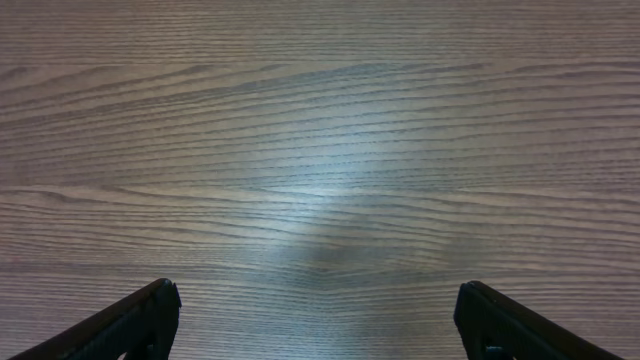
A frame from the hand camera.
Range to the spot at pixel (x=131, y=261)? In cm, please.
30.2 centimeters

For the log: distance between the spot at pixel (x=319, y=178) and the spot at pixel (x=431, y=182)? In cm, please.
10.2 centimeters

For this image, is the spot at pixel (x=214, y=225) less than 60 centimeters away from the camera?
yes

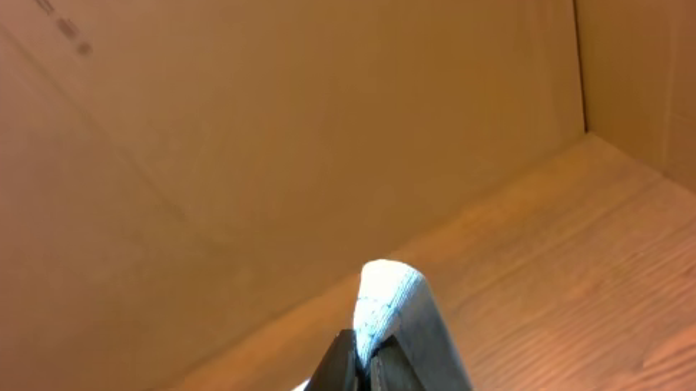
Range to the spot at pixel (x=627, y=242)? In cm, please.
67.7 centimeters

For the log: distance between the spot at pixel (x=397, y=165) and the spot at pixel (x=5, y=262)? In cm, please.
55.0 centimeters

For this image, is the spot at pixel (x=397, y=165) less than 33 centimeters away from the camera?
no

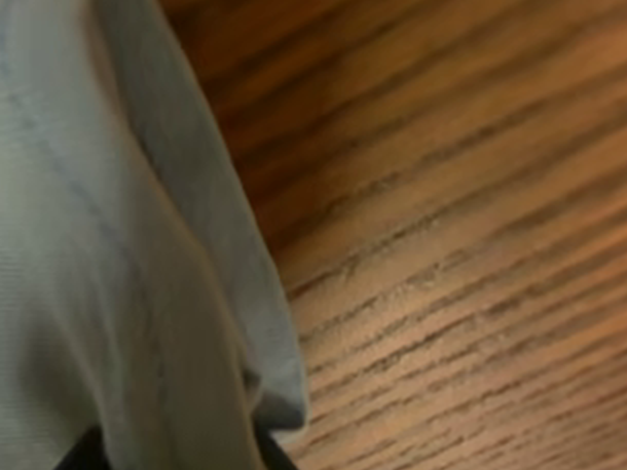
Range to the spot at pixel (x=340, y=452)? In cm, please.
11.1 centimeters

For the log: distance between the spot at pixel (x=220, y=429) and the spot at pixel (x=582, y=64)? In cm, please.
6.7 centimeters

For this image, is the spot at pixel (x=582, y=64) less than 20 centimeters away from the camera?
yes

